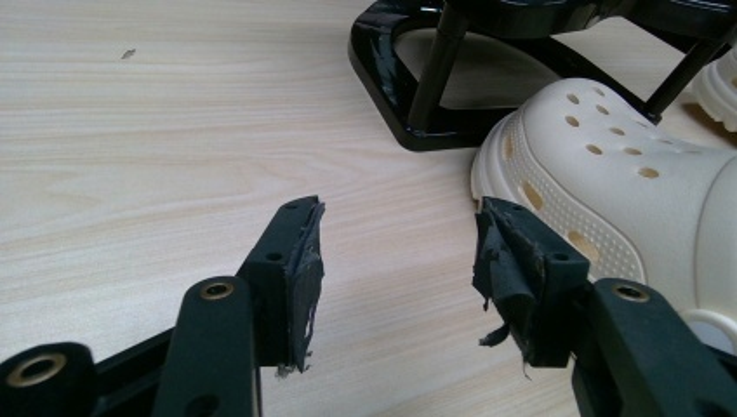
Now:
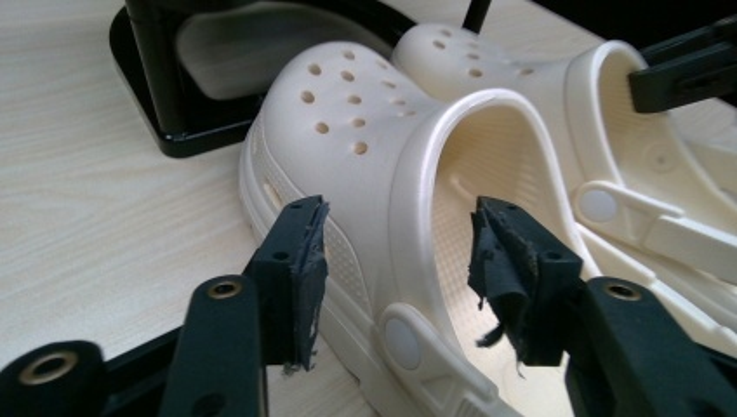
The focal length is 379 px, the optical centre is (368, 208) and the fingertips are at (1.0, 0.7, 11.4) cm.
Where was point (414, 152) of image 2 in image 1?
[732, 183]
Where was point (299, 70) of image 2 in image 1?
[559, 97]
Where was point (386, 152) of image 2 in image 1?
[688, 179]
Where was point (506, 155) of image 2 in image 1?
out of view
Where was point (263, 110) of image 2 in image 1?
[520, 125]
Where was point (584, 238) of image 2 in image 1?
out of view
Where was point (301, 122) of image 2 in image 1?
[571, 141]
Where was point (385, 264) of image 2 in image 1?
[683, 274]
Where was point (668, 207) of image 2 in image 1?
out of view
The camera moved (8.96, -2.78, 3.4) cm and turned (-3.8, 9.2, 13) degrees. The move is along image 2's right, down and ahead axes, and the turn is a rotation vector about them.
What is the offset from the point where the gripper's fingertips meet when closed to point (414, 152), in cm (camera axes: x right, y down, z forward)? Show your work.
Match in image 1: (732, 183)
Lens distortion: small
Corrected for the turn = (732, 183) rotated by (3.8, -9.2, -13) degrees = (619, 96)
Parallax in x = 619 − 414 = 205 px
Pixels from centre = 619 − 368 = 251 px
Depth = (focal length × move right − pixels from centre × move ahead) / parallax = (379 × 8.96 − 251 × 3.4) / 205 = (3395.84 − 853.4) / 205 = 2542.44 / 205 = 12.4 cm
Right of the camera = (x − centre x) × depth / focal length = (414 − 368) × 12.4 / 379 = 1.5 cm
Down from the camera = (y − centre y) × depth / focal length = (152 − 208) × 12.4 / 379 = -1.8 cm
Offset = (right, down, depth) − fingertips = (1.5, -1.8, 12.4) − (1.0, 0.7, 11.4) = (0.5, -2.5, 1.0) cm
Between the fingers? no
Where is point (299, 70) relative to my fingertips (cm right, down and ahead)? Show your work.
Match in image 1: (559, 97)
Lens distortion: small
Corrected for the turn = (559, 97) rotated by (3.8, -9.2, -13) degrees = (461, 44)
Parallax in x = 461 − 299 = 162 px
Pixels from centre = 461 − 368 = 93 px
Depth = (focal length × move right − pixels from centre × move ahead) / parallax = (379 × 8.96 − 93 × 3.4) / 162 = (3395.84 − 316.2) / 162 = 3079.64 / 162 = 19.0 cm
Right of the camera = (x − centre x) × depth / focal length = (299 − 368) × 19.0 / 379 = -3.5 cm
Down from the camera = (y − centre y) × depth / focal length = (70 − 208) × 19.0 / 379 = -6.9 cm
Offset = (right, down, depth) − fingertips = (-3.5, -6.9, 19.0) − (1.0, 0.7, 11.4) = (-4.5, -7.6, 7.6) cm
Between the fingers? no
